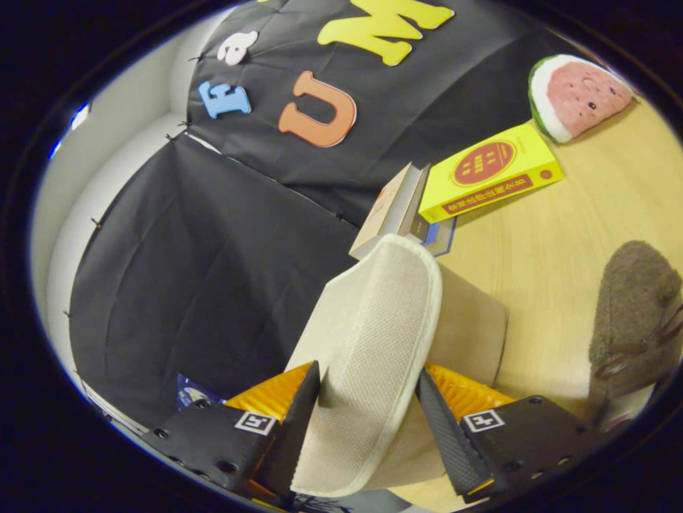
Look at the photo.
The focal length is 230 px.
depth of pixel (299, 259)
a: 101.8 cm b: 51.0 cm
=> a
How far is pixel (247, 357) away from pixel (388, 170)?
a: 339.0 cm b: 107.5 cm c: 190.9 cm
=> b
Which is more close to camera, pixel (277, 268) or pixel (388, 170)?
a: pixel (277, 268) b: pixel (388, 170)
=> b
